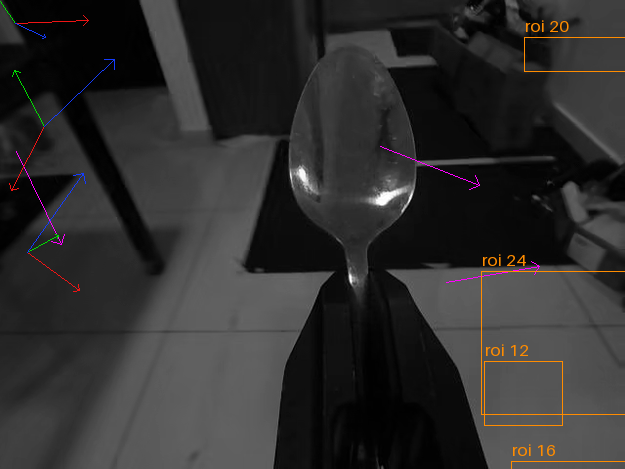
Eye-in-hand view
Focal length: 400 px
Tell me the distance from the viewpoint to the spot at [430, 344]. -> About 78 mm.
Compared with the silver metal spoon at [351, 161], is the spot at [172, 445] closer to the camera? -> No.
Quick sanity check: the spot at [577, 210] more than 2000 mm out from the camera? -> No.
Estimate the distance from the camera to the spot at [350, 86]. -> About 121 mm.
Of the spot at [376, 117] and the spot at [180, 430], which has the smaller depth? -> The spot at [376, 117].
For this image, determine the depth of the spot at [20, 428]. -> About 911 mm.
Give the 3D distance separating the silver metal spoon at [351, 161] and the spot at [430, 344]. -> About 58 mm.
